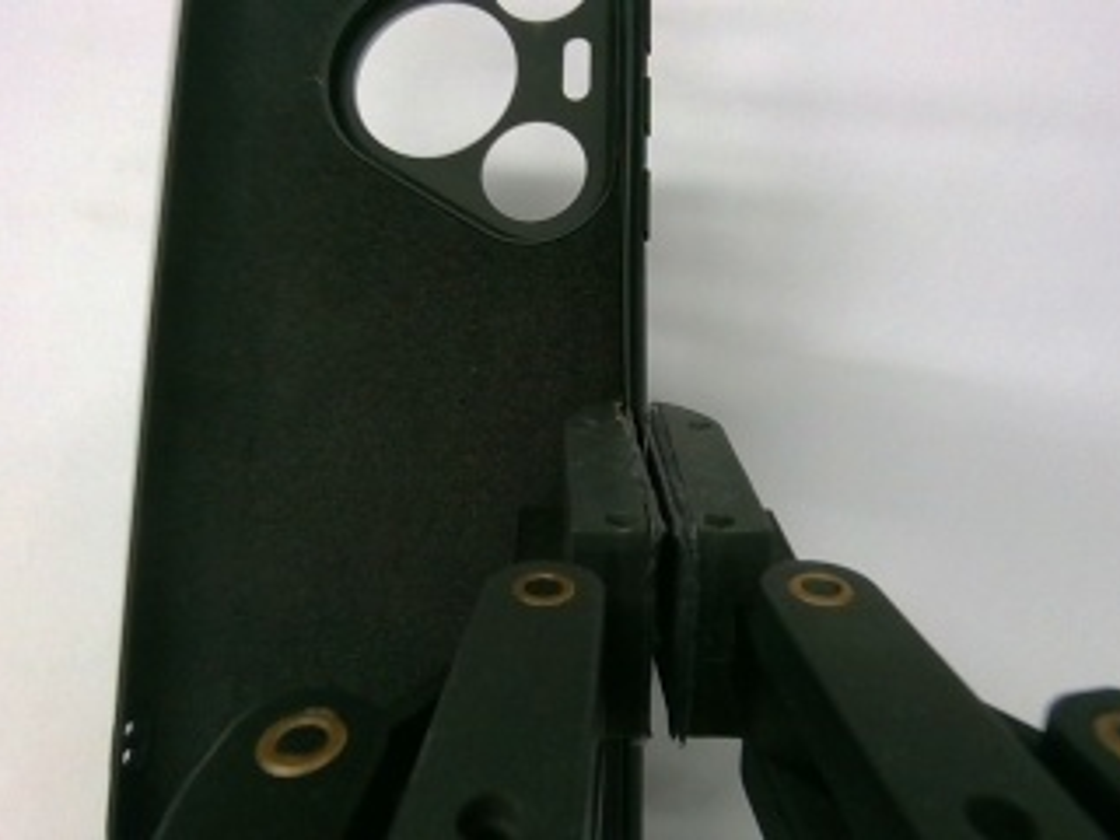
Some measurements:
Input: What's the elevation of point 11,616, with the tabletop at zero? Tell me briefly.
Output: Relative to the tabletop, the height of point 11,616 is 0.0cm.
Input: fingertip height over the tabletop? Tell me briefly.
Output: The tool tip's height over the tabletop is 4.1cm.
